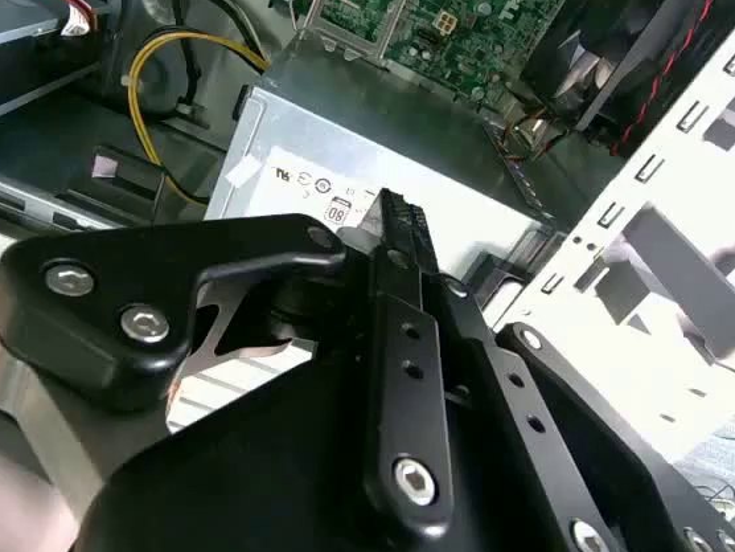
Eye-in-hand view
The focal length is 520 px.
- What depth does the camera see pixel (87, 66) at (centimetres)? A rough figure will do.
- 31 centimetres.
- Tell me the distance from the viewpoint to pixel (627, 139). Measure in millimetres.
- 200 millimetres.
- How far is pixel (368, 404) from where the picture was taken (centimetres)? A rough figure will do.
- 7 centimetres.
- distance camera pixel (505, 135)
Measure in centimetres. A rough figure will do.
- 29 centimetres.
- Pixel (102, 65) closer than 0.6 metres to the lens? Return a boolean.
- True
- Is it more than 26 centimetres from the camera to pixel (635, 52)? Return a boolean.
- False
